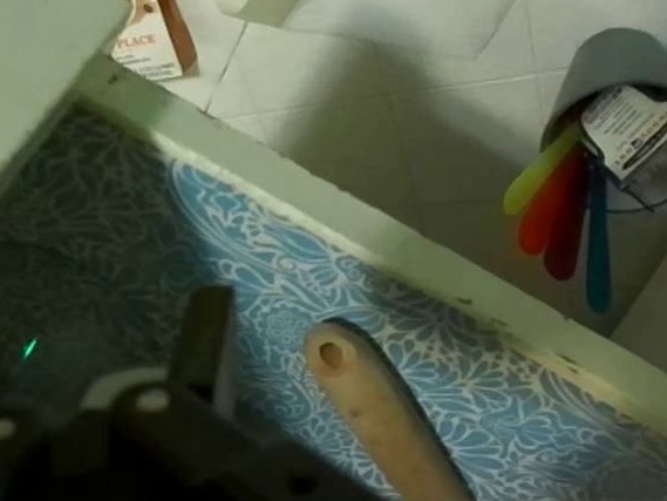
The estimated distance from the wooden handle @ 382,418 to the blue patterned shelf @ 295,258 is 6.4 cm.
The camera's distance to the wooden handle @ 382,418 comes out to 29.1 cm.
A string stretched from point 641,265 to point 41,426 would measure 65.2 cm.
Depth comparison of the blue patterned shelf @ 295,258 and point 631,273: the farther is point 631,273.
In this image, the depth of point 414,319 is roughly 27.9 cm.
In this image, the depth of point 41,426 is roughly 11.0 cm.
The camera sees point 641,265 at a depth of 69.7 cm.
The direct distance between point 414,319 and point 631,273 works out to 47.7 cm.
